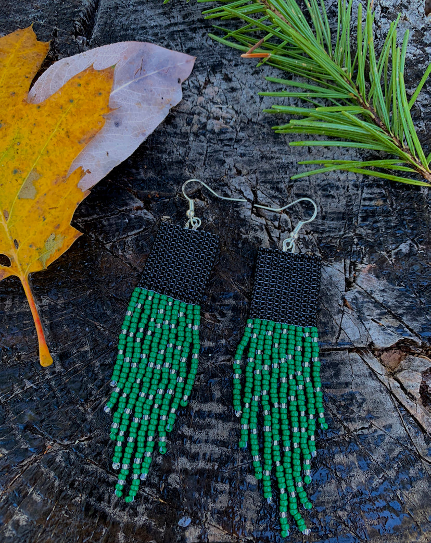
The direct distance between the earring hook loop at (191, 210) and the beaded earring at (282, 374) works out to 0.058 m.
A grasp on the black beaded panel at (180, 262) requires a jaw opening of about 0.020 m.
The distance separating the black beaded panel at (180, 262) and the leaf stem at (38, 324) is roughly 0.046 m.
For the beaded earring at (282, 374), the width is 0.026 m.
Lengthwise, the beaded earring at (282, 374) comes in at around 0.101 m.
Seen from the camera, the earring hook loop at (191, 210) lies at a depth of 0.163 m.
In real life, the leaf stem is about 0.027 m long.
